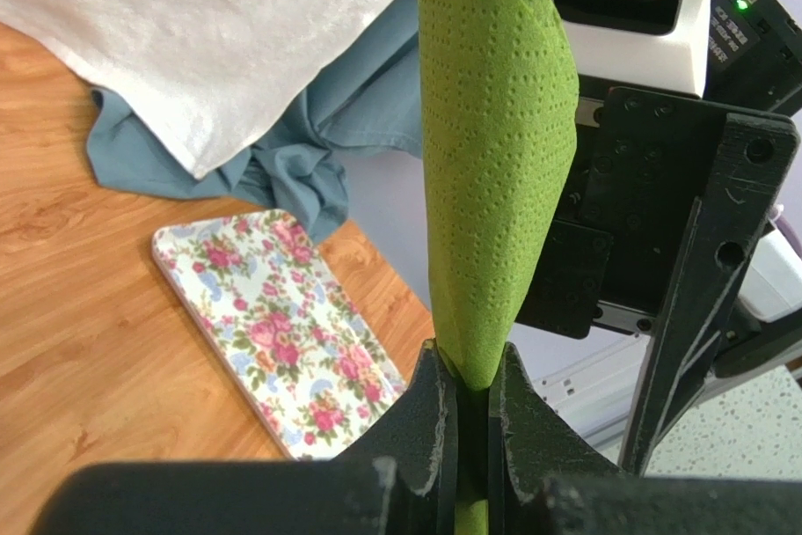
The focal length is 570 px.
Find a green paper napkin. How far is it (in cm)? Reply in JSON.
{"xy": [499, 87], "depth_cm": 9.5}
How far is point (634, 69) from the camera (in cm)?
19.1
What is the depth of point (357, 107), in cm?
70.2
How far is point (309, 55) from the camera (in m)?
0.582
